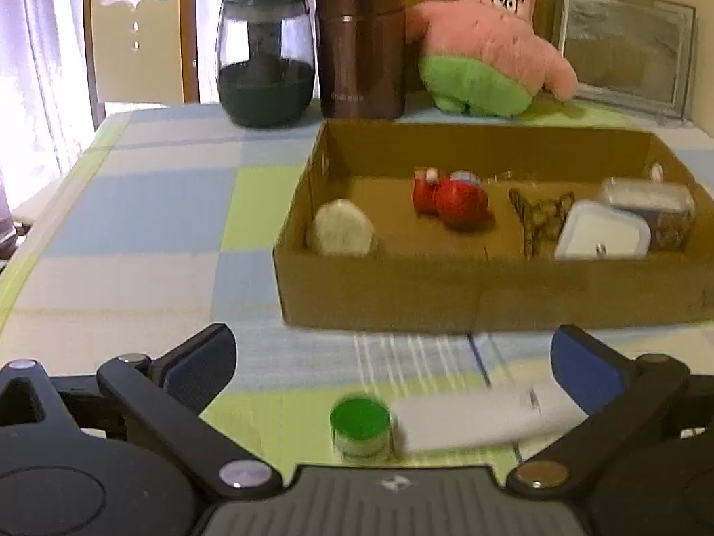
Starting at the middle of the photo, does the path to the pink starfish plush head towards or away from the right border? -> towards
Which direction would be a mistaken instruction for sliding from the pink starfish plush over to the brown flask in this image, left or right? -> right
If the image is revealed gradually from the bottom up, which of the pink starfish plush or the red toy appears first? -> the red toy
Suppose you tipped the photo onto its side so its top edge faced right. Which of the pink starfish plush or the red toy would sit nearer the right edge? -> the pink starfish plush
